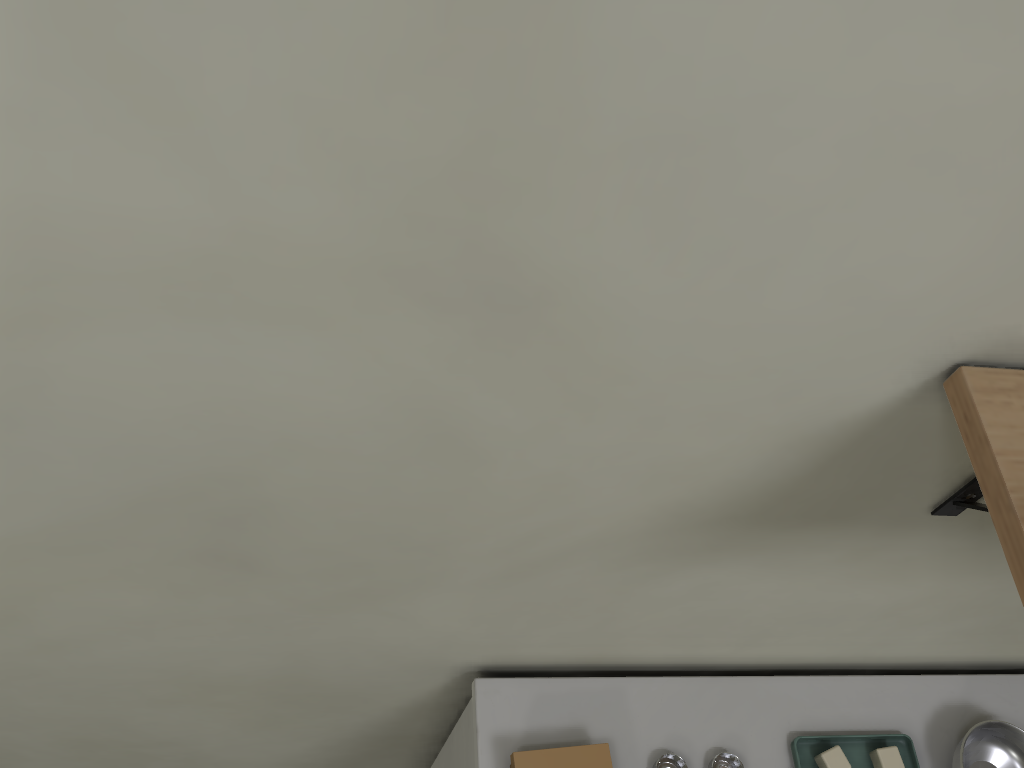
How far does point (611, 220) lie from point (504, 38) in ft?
0.401

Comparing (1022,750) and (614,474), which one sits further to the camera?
(1022,750)

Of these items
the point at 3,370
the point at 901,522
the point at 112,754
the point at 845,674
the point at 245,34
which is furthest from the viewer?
the point at 112,754

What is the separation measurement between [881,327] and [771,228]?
128mm

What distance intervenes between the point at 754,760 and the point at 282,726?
58.9 centimetres

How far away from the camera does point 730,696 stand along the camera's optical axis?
1.128 meters

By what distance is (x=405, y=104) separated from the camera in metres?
0.414

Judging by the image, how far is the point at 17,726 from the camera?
1.171 m

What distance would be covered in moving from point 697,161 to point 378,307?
18.7 cm

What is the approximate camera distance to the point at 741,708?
1123 mm

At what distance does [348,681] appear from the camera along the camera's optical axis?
1.105 m

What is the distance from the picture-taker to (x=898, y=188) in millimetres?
477

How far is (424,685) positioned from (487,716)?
0.109m

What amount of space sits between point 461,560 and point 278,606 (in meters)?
0.190

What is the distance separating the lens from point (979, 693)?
3.916 ft

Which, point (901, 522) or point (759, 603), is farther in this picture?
point (759, 603)

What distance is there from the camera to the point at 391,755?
142.7 centimetres

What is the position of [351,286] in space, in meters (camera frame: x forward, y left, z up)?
(0.513, 0.085, 0.051)

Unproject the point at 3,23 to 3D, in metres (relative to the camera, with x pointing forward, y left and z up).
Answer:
(0.369, 0.193, 0.137)

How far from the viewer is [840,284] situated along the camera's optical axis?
54.0 centimetres

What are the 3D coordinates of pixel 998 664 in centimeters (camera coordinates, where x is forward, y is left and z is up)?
(122.3, -61.2, -35.3)

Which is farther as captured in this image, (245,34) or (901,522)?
(901,522)

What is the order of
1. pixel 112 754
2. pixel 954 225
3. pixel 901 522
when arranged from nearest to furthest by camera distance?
pixel 954 225 < pixel 901 522 < pixel 112 754
